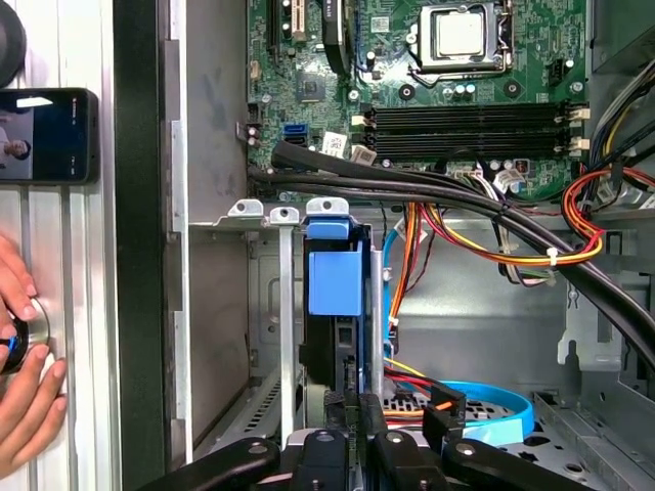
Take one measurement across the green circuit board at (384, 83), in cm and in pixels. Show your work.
Actual span ≈ 24.4 cm
Edges: (249, 83), (583, 83)
Span in the image = 583 − 249 = 334 px
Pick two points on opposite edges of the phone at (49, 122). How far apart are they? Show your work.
Actual span ≈ 8.0 cm
Edges: (49, 88), (49, 183)
Span in the image = 183 − 88 = 95 px
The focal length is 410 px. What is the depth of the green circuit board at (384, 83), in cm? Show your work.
Distance = focal length × actual span ÷ span in the image = 410 × 24.4 ÷ 334 = 30.0 cm
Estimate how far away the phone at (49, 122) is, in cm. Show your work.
Distance = focal length × actual span ÷ span in the image = 410 × 8.0 ÷ 95 = 34.5 cm
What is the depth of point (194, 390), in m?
0.212
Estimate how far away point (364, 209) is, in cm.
31.0
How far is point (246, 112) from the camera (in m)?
0.311
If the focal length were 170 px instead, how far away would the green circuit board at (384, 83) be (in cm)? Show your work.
Distance = focal length × actual span ÷ span in the image = 170 × 24.4 ÷ 334 = 12.4 cm
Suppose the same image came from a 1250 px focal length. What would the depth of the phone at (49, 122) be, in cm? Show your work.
Distance = focal length × actual span ÷ span in the image = 1250 × 8.0 ÷ 95 = 105.3 cm
